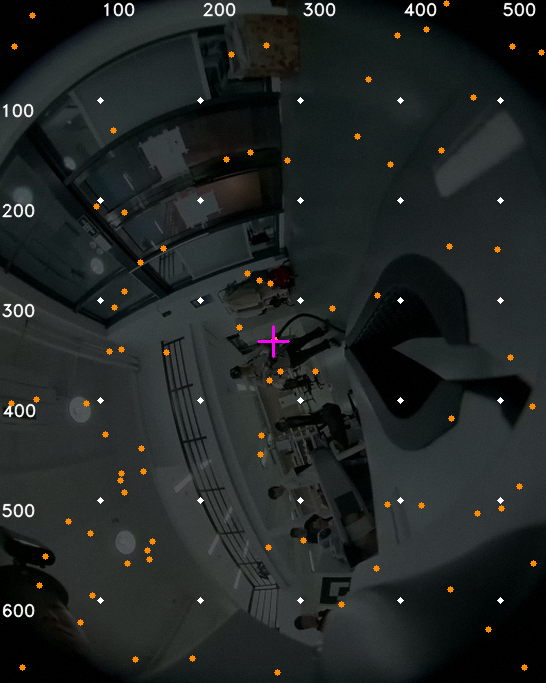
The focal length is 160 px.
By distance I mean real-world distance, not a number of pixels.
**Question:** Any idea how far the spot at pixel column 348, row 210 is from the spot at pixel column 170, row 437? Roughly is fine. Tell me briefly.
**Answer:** ~488 cm

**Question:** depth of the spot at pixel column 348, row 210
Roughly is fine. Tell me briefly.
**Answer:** Roughly 98 cm.

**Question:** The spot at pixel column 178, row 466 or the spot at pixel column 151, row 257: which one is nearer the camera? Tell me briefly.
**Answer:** The spot at pixel column 151, row 257 is closest.

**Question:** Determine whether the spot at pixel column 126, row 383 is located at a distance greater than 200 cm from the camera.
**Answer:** Yes

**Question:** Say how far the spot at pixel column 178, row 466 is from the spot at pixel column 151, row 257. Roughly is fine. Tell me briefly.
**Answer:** That's roughly 433 cm.

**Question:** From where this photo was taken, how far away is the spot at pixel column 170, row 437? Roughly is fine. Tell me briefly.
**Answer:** It's about 314 cm away.

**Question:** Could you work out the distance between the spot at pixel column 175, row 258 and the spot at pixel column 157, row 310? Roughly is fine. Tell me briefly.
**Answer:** About 107 cm, straight-line.

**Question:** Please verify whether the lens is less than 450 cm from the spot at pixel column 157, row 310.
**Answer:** Yes

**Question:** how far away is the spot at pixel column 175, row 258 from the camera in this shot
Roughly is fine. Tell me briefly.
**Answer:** 230 cm, roughly.

